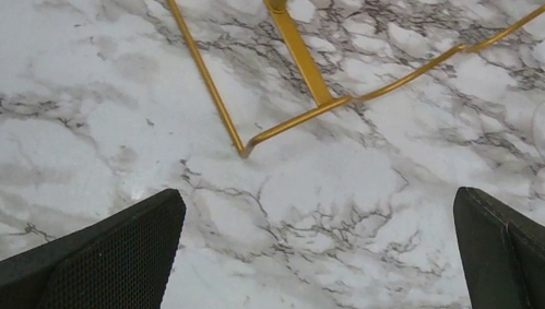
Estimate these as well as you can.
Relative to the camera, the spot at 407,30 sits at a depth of 37.2 centimetres.
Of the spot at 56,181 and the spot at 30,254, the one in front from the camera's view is the spot at 30,254.
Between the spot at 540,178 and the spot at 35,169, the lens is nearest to the spot at 35,169.
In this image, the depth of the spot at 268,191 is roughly 32.1 centimetres.
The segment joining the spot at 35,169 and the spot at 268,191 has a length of 13.9 centimetres.
